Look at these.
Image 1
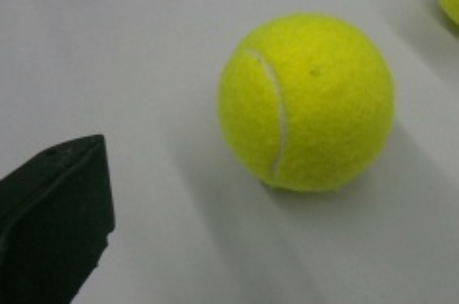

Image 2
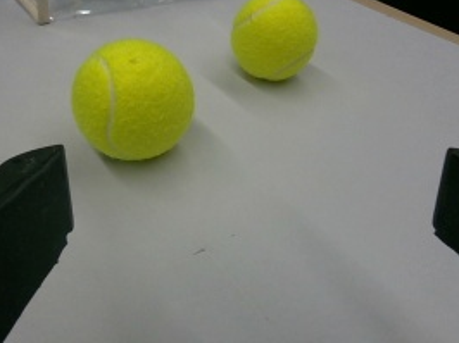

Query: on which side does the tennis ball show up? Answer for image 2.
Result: Left
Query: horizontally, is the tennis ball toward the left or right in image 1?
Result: Right
